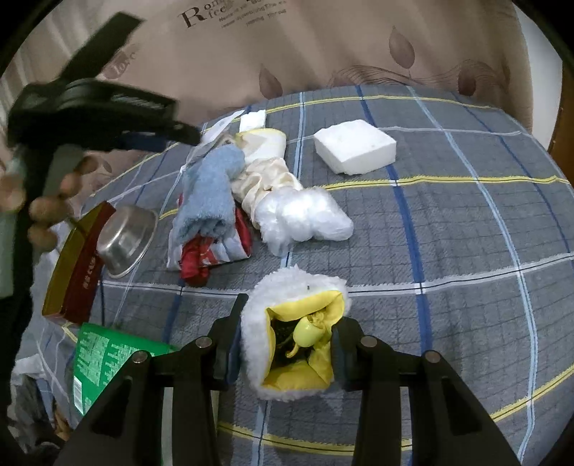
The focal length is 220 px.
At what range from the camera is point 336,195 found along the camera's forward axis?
206 millimetres

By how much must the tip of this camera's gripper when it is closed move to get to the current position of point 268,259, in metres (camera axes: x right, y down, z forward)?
(-0.016, -0.022, 0.059)

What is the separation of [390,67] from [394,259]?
38.4 centimetres

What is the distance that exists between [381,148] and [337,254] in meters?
0.119

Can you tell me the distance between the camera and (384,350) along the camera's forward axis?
0.227 feet

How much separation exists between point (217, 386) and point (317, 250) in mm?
134

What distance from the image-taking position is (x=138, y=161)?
0.480 metres

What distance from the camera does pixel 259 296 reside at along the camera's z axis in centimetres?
9.5

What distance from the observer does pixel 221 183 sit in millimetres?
174

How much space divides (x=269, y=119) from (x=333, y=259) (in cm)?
29.3

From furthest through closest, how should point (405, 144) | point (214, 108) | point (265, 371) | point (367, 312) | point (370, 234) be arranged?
1. point (214, 108)
2. point (405, 144)
3. point (370, 234)
4. point (367, 312)
5. point (265, 371)

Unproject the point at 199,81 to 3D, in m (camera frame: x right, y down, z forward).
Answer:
(-0.173, -0.326, 0.331)

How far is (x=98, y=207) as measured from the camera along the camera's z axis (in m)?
0.308

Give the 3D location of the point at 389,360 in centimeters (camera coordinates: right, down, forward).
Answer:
(3.6, 4.1, 6.3)

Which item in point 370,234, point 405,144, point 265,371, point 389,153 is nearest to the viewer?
point 265,371

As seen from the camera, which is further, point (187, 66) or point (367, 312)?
point (187, 66)

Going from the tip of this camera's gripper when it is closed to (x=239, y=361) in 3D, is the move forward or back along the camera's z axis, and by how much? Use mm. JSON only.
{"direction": "back", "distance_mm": 48}

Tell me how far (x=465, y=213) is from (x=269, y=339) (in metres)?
0.195

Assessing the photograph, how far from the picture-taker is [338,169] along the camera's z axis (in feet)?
0.691

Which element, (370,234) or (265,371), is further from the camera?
(370,234)

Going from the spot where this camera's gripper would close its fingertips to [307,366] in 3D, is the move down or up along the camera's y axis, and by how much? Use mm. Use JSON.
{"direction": "down", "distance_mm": 20}

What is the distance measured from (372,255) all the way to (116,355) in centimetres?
19.9

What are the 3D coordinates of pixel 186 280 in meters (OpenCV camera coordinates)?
(-0.089, 0.034, 0.183)

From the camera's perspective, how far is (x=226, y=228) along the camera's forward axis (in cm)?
18.8

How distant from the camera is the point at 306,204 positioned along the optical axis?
0.159m

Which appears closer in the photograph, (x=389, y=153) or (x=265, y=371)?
(x=265, y=371)

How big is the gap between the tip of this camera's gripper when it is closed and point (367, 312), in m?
0.056
